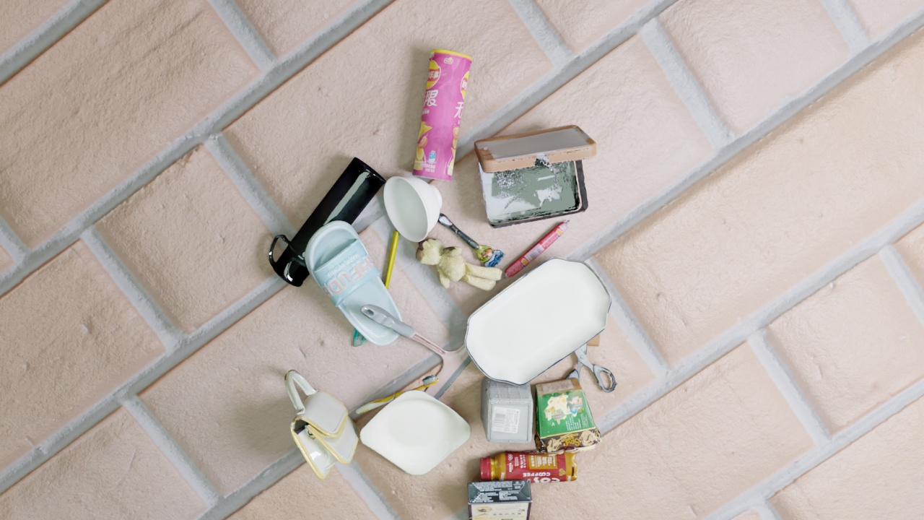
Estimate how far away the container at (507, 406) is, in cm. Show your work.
Opposite edges: (507, 382), (507, 443)
Actual size across the view: about 10.7 cm
Apparent size = 443 - 382 = 61 px
Focal length: about 660 px
Distance from the camera = focal length * actual size / apparent size = 660 * 10.7 / 61 = 115.8 cm
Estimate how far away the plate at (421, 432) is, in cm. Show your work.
Opposite edges: (381, 408), (450, 454)
Actual size across the view: about 15.1 cm
Apparent size = sqrt((450 - 381)^2 + (454 - 408)^2) = 83 px
Distance from the camera = focal length * actual size / apparent size = 660 * 15.1 / 83 = 120.1 cm
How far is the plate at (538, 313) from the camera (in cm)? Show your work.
Opposite edges: (474, 362), (600, 278)
Actual size across the view: about 26.5 cm
Apparent size = sqrt((600 - 474)^2 + (362 - 278)^2) = 151 px
Distance from the camera = focal length * actual size / apparent size = 660 * 26.5 / 151 = 115.8 cm
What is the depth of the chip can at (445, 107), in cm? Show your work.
Opposite edges: (452, 51), (429, 179)
Actual size across the view: about 22.1 cm
Apparent size = sqrt((452 - 429)^2 + (179 - 51)^2) = 130 px
Distance from the camera = focal length * actual size / apparent size = 660 * 22.1 / 130 = 112.2 cm
